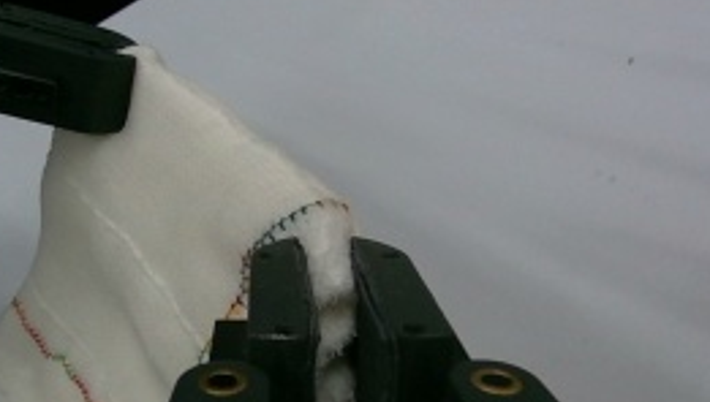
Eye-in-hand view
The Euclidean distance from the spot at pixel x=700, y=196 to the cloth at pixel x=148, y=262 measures 20 cm.
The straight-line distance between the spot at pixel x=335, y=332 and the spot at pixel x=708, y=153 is 21 cm.
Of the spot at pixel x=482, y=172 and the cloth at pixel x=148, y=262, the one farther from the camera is the spot at pixel x=482, y=172.
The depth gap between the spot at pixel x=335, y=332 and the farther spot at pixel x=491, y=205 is 15 cm.
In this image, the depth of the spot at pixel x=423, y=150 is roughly 28 cm.
